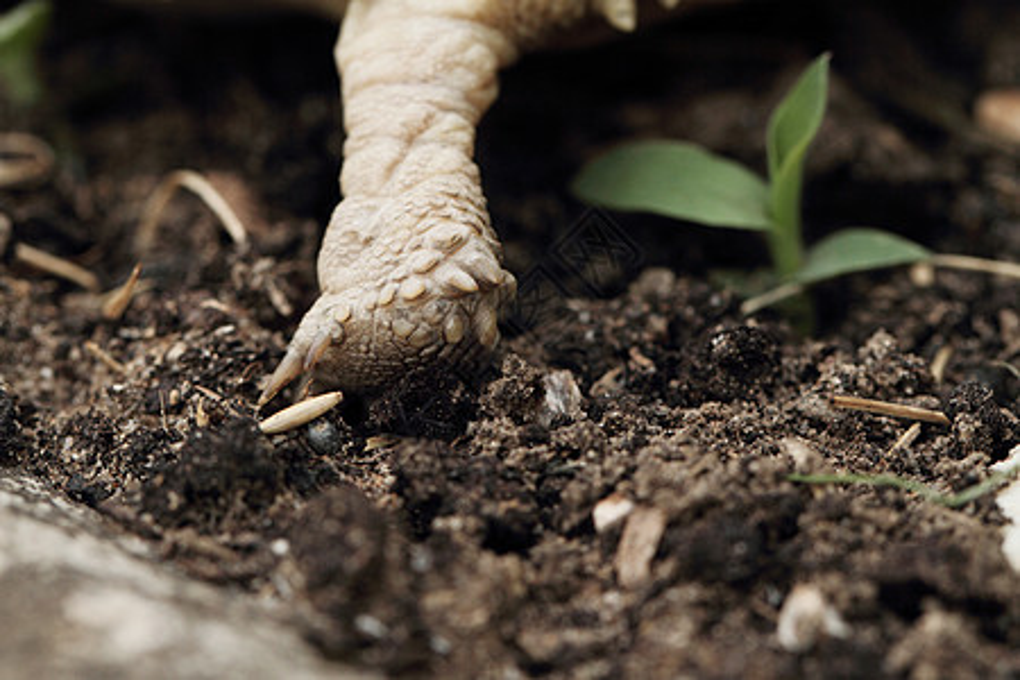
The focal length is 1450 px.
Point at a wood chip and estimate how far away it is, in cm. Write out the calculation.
Pixel: (889, 409)
Edges: (833, 400), (950, 422)
Span in pixels = sqrt((950 - 833)^2 + (422 - 400)^2) = 119 px
True span: about 1.6 cm
Depth = focal length * true span / span in pixels = 1450 * 1.6 / 119 = 19.5 cm
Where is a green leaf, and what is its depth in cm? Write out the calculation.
Pixel: (792, 162)
Edges: (778, 273), (812, 62)
Span in pixels = sqrt((812 - 778)^2 + (273 - 62)^2) = 214 px
True span: about 3.2 cm
Depth = focal length * true span / span in pixels = 1450 * 3.2 / 214 = 21.7 cm
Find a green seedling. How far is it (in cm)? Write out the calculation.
Pixel: (746, 191)
Edges: (597, 159), (928, 250)
Span in pixels = sqrt((928 - 597)^2 + (250 - 159)^2) = 343 px
True span: about 5.4 cm
Depth = focal length * true span / span in pixels = 1450 * 5.4 / 343 = 22.8 cm
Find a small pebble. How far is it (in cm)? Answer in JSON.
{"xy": [808, 619], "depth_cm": 15.8}
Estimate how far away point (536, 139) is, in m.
0.265
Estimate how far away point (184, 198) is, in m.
0.255
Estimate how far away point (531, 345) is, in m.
0.207
